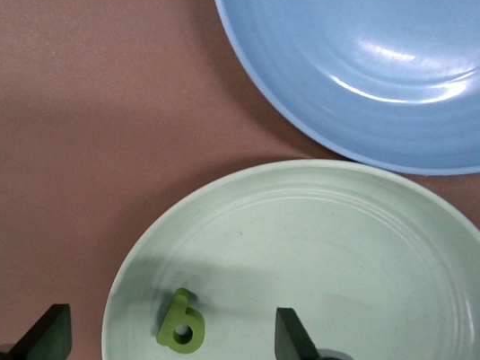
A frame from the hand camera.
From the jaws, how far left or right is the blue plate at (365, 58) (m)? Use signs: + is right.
0.089
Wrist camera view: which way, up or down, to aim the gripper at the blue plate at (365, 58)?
up
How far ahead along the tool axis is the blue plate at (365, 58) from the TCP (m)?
0.007
